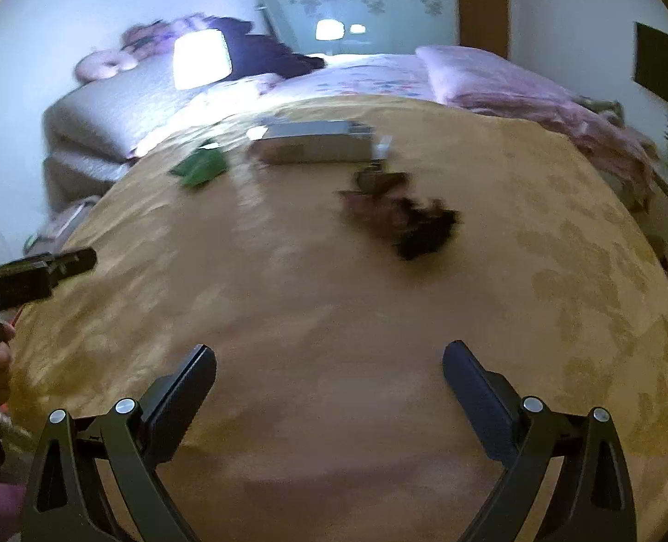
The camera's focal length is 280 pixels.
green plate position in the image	Not visible.
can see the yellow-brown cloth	Yes.
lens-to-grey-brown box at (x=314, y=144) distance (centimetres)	21.1
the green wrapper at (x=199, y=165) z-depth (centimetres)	22.3
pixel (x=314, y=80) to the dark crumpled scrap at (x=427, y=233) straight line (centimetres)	134.6
